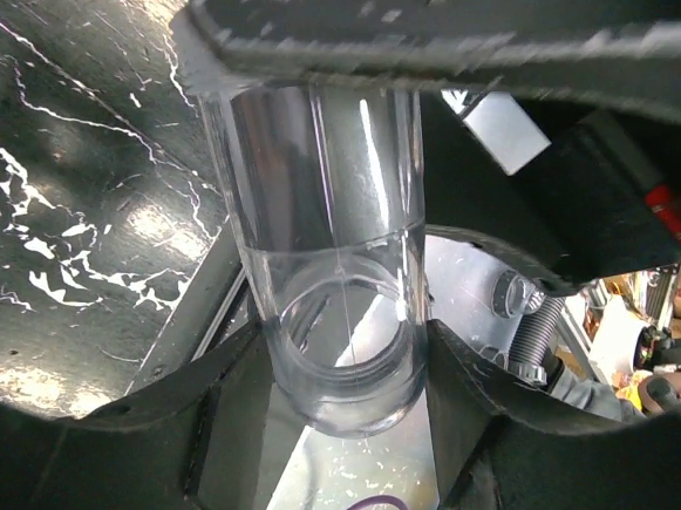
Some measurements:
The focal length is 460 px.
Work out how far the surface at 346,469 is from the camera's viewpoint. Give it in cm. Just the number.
45.0
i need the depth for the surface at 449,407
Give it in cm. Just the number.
11.0
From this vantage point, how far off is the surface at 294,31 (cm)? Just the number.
7.2
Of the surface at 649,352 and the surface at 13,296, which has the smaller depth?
surface at 13,296
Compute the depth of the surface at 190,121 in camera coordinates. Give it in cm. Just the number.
29.7
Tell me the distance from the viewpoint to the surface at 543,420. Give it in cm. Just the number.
6.5
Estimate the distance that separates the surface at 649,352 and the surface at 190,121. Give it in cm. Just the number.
92.7
